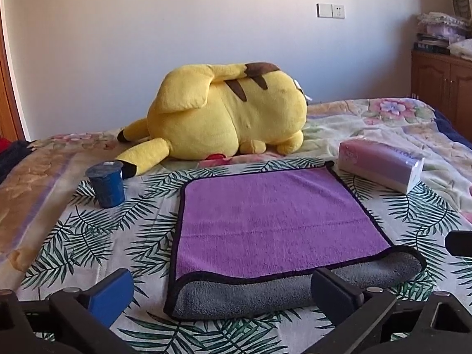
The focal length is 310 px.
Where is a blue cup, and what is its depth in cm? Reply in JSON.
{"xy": [107, 184], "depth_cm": 49.6}
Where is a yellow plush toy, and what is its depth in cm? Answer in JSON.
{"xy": [229, 113], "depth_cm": 69.5}
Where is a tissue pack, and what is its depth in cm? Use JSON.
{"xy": [381, 162], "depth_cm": 50.1}
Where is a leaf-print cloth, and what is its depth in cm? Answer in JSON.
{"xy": [88, 237], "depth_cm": 44.4}
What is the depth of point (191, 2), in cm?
140.6
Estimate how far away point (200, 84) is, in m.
0.655
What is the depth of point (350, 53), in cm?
157.7
